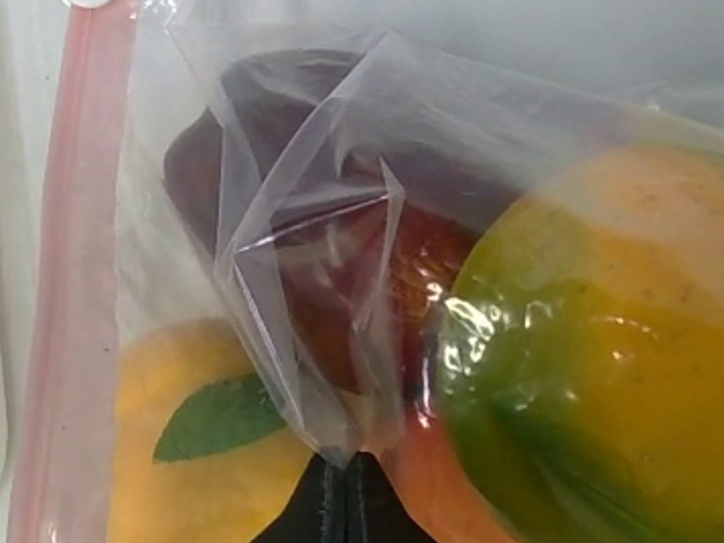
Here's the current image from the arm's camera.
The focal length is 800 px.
Tell me how far into the scene pixel <242, 501> sits, measured from the camera.
The distance between the lens and pixel <242, 501> is 17 centimetres.
Please determine how far apart pixel <534, 29> and pixel <134, 333> are.
distance from pixel <534, 29> to pixel <134, 333> is roughly 17 centimetres
Which is more close to camera, pixel <534, 29> or pixel <138, 373>?
When pixel <534, 29> and pixel <138, 373> are compared by distance to the camera, the closer is pixel <138, 373>.
Can you tell if pixel <124, 298> is closer to the camera than pixel <426, 428>? Answer yes or no.
No.
how far apart pixel <124, 298> and pixel <242, 501>
The actual distance between pixel <124, 298> and pixel <242, 501> is close to 13 centimetres.
Camera-to-pixel <134, 333> range?
Pixel <134, 333> sits 28 centimetres from the camera.
